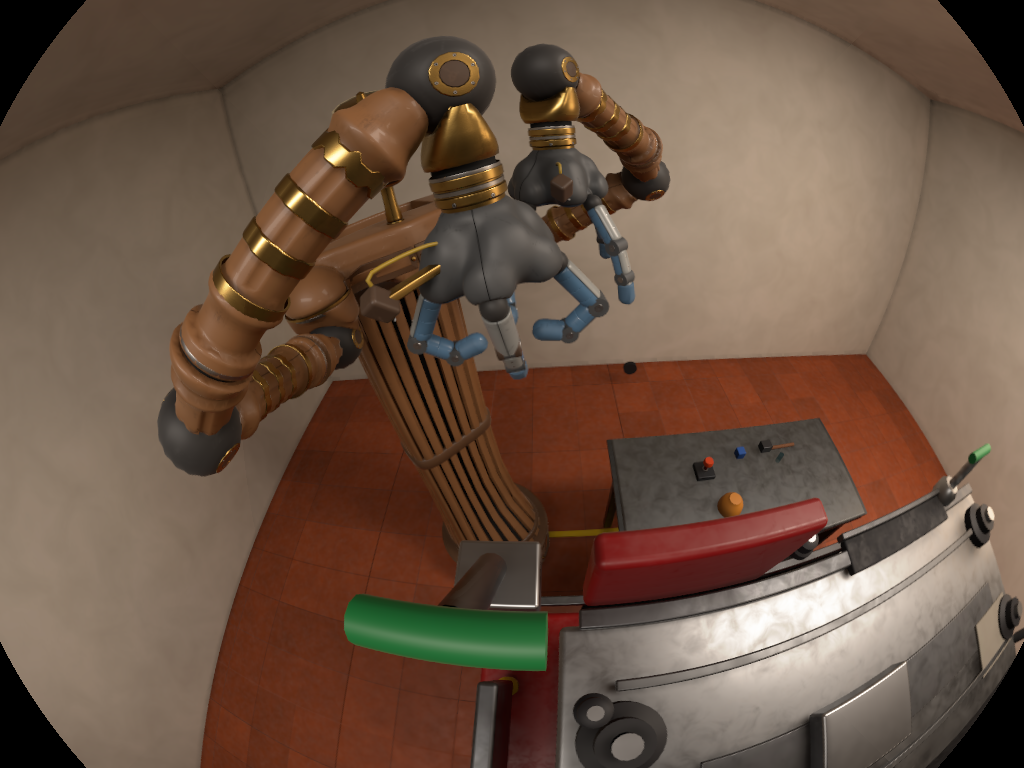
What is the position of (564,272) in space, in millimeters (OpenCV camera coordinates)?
(46, -98, 291)

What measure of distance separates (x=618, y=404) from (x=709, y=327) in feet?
3.708

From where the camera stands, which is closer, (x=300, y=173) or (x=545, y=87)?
(x=300, y=173)

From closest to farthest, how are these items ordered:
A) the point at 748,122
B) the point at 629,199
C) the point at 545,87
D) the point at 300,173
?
the point at 300,173 < the point at 545,87 < the point at 629,199 < the point at 748,122

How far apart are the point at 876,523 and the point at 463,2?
3.085 metres

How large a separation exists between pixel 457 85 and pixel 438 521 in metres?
2.301

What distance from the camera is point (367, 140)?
0.165 metres

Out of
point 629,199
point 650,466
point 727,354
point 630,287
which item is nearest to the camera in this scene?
point 630,287

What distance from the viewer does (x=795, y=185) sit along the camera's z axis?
5.676 feet

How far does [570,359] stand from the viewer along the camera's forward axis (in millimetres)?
3079

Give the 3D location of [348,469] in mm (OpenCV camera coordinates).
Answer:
(-1322, 691, 2523)

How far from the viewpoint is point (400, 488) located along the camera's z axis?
2353 mm

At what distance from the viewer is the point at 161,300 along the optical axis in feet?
4.419

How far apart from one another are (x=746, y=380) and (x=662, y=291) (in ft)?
3.928

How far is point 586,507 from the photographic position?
2086mm

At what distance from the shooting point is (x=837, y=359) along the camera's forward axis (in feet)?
8.789

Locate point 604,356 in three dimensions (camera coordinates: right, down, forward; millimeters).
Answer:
(833, -248, 3032)

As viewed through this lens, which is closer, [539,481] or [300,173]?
[300,173]

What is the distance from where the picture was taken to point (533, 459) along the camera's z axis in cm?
242.3

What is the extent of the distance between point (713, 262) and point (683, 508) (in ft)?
6.810

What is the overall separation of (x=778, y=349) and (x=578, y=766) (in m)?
3.729

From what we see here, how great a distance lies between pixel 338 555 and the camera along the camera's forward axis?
1965 millimetres
